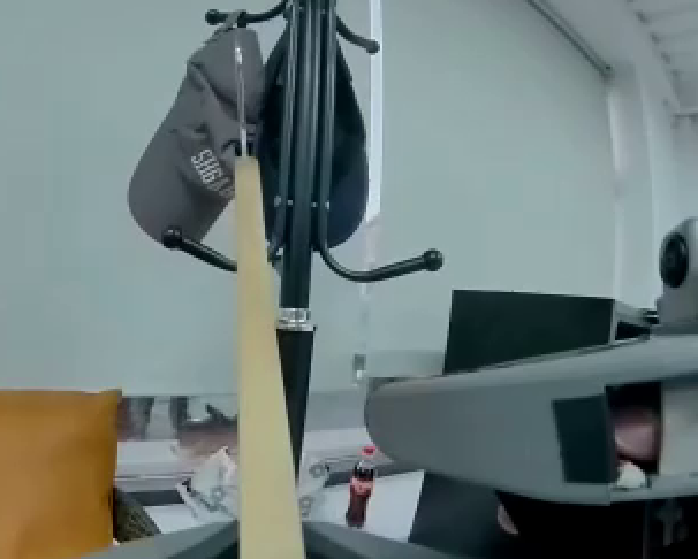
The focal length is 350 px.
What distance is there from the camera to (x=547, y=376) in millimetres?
75

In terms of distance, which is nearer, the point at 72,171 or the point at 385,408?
the point at 385,408

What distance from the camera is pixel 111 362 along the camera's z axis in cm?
62.1

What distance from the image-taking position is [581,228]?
1.623m

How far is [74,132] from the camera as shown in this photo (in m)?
0.605

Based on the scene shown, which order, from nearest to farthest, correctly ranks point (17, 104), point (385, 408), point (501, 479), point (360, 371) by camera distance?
1. point (501, 479)
2. point (385, 408)
3. point (17, 104)
4. point (360, 371)

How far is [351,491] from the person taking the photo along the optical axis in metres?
0.820

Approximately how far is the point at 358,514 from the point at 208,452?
519mm

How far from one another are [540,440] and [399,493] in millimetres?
1143

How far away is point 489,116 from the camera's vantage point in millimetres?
1275

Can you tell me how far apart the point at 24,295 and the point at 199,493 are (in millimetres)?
645

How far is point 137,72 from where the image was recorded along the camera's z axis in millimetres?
679

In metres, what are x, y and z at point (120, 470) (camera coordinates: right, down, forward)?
(-0.647, 0.541, 0.756)

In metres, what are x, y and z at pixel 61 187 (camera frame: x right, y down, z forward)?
(-0.589, -0.229, 0.587)

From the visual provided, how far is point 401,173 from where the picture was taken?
1.042m

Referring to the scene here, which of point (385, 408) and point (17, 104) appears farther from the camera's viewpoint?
point (17, 104)

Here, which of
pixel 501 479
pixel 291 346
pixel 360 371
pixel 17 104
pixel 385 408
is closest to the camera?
pixel 501 479

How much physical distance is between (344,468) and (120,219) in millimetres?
1004

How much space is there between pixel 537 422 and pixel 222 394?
0.792 metres

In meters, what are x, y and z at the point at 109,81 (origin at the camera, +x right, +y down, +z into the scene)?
(-0.505, -0.482, 0.646)

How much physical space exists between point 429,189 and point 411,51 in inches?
18.38

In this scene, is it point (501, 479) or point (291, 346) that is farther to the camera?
point (291, 346)

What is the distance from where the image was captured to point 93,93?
627 millimetres
